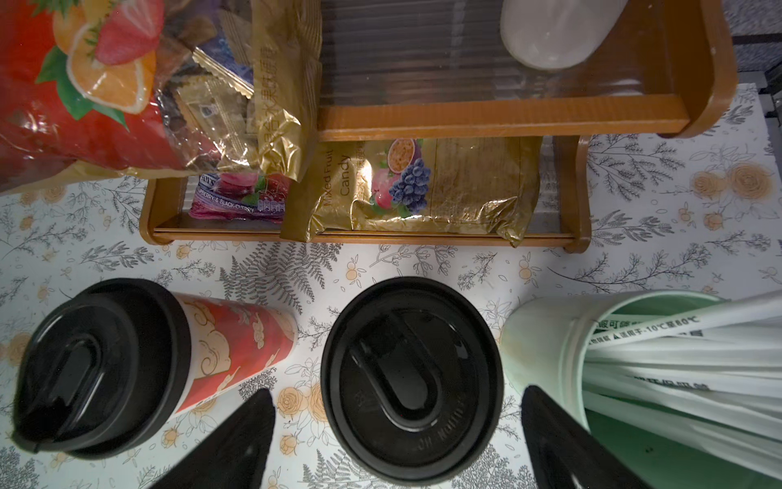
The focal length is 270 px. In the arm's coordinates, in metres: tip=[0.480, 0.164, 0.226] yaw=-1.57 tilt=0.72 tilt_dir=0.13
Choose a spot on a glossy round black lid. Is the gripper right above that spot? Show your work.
Glossy round black lid: at (411, 369)
Where the gripper would land: (403, 385)
Error right in the image ≈ 0.003 m
Error up in the image ≈ 0.007 m
Image right, in the arm's axes = (cos(yaw), sin(yaw)) = (cos(-1.57), sin(-1.57)) = (0.001, -1.000)
Image up, in the arm's axes = (-sin(yaw), cos(yaw)) = (1.000, 0.001)
Move = error right × image right + error up × image up = 0.003 × (0.001, -1.000) + 0.007 × (1.000, 0.001) = (0.007, -0.003) m
Goal = tip + move = (0.480, 0.164) + (0.007, -0.003) = (0.487, 0.161) m
Length of the move = √(0.007² + (-0.003)²) = 0.008 m
Lined up (within 0.02 m)? 0.008 < 0.02, so yes
